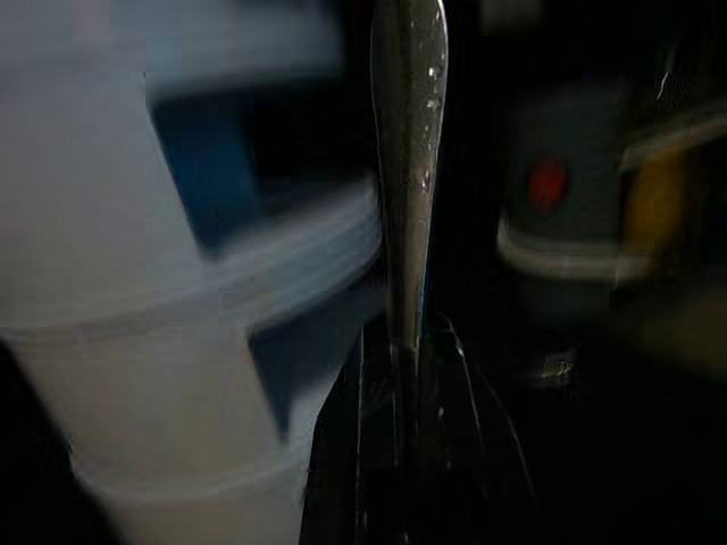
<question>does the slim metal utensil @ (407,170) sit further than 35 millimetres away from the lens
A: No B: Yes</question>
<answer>B: Yes</answer>
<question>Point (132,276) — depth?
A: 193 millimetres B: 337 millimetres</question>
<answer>A: 193 millimetres</answer>
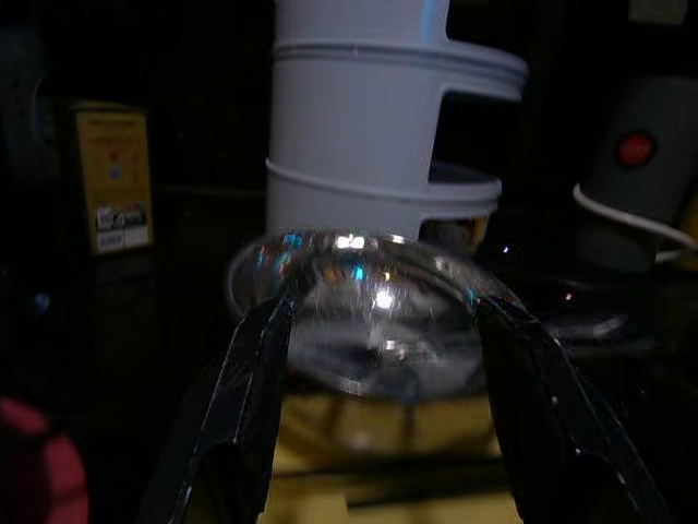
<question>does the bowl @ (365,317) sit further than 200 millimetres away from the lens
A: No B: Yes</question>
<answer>B: Yes</answer>
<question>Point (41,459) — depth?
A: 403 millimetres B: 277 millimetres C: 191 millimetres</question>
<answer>C: 191 millimetres</answer>
